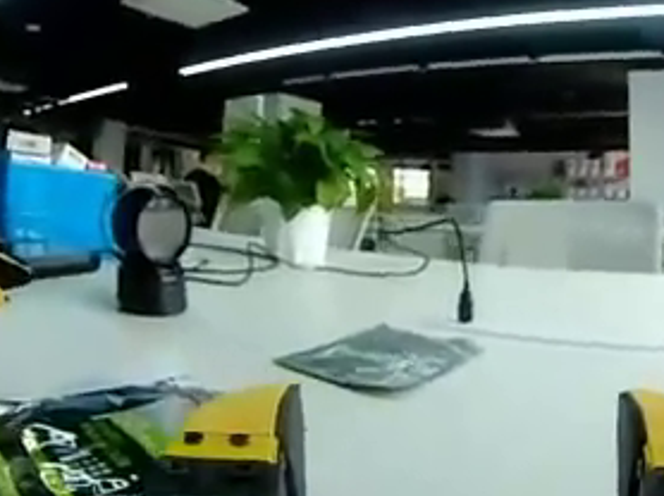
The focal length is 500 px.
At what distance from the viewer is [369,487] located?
0.227m

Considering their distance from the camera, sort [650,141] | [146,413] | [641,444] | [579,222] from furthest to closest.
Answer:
1. [650,141]
2. [579,222]
3. [146,413]
4. [641,444]

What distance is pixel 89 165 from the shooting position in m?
0.802

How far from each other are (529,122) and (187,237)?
4.869 metres

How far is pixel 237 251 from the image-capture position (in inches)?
43.59

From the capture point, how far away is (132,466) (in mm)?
199

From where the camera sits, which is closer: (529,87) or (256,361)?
(256,361)

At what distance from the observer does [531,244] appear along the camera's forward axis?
1154 millimetres

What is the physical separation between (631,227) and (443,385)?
886mm

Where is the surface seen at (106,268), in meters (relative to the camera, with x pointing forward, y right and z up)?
(0.758, -0.365, -0.046)

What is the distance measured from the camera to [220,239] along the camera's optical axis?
1.325 m

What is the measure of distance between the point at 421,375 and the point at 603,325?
0.862 ft

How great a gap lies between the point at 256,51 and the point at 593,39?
11.089 ft

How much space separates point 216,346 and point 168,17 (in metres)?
4.724

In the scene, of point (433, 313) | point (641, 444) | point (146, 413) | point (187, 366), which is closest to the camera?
point (641, 444)

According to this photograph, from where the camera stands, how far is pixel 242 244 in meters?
1.241

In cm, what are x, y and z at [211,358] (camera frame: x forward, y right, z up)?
(41.2, -10.4, -9.4)

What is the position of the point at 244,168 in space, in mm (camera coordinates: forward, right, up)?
(957, -170, 145)

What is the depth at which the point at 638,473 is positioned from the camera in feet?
0.245

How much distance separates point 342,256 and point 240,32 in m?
4.356

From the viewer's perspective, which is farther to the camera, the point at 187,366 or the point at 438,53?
the point at 438,53

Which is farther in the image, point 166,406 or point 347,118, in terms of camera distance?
point 347,118

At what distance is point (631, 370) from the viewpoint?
356mm
